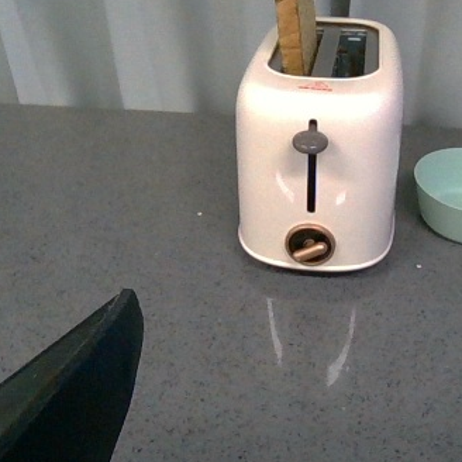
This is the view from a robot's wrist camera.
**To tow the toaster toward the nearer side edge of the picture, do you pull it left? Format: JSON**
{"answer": "no"}

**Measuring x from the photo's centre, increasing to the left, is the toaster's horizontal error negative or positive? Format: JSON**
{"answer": "negative"}

